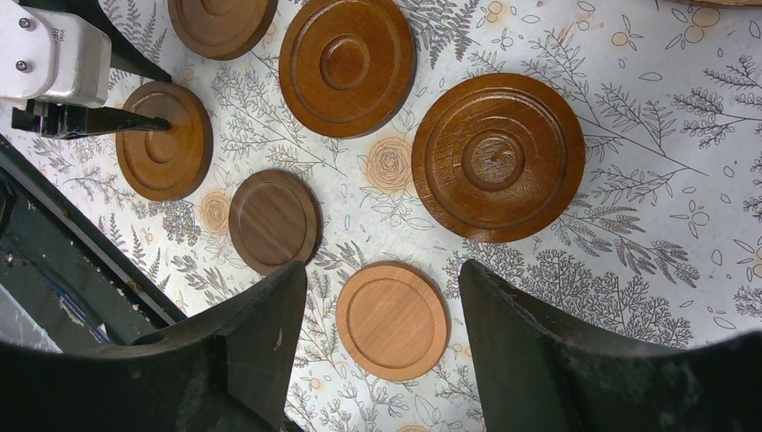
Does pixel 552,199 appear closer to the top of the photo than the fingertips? yes
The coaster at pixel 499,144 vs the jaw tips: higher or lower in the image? higher
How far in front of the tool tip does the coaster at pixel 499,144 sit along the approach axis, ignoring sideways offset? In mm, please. 119 mm
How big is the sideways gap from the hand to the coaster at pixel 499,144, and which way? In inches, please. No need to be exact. 3 in to the right
